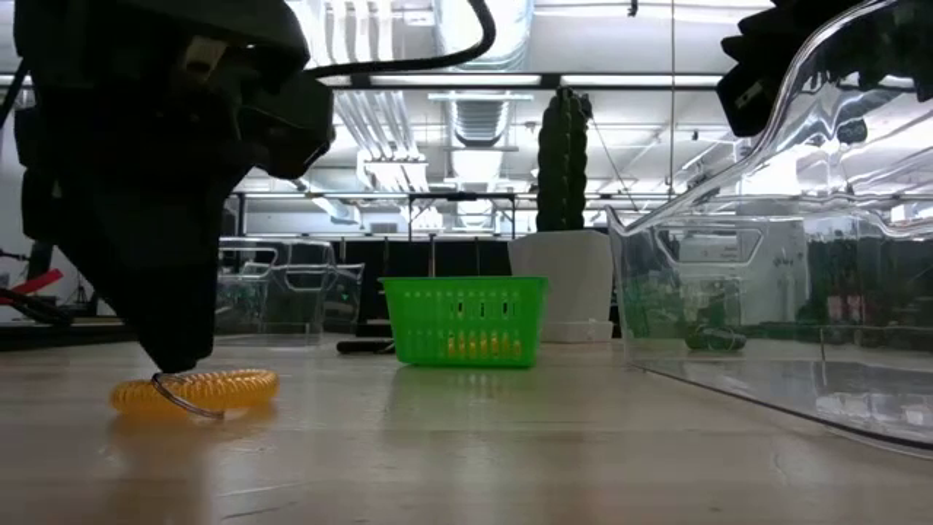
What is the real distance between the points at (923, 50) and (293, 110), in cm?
46.2
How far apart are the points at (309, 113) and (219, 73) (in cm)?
4.0
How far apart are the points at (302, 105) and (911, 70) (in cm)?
47.0
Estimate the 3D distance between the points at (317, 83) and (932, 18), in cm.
45.1
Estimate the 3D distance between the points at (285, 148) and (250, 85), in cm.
3.7
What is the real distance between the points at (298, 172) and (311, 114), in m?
0.041
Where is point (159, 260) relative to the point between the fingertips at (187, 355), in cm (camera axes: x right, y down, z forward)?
0.1, -3.5, -1.7
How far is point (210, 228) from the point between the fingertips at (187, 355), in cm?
4.9
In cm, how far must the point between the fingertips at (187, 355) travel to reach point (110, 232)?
5.2
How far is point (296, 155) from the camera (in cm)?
24.0
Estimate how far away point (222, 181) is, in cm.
17.3
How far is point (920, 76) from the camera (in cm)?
40.3
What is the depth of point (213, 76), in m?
0.187
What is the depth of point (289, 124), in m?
0.218
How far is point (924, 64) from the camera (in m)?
0.377
